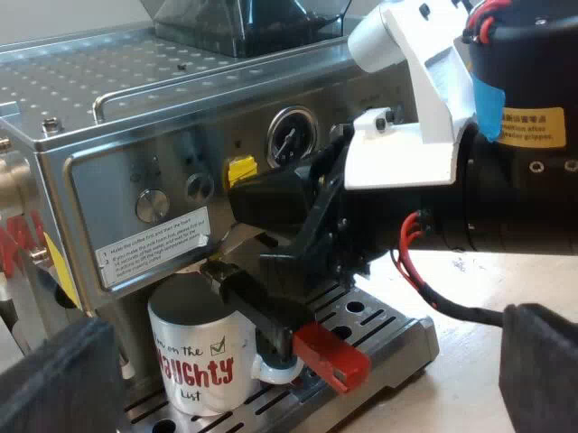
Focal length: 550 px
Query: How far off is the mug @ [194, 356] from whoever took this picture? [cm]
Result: 41.6 cm
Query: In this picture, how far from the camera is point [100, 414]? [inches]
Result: 4.3 in
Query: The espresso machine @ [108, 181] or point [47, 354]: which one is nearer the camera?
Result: Point [47, 354]
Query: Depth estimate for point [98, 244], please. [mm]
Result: 290 mm
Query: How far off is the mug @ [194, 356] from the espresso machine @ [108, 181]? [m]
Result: 0.182 m
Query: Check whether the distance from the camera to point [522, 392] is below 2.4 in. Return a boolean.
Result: False
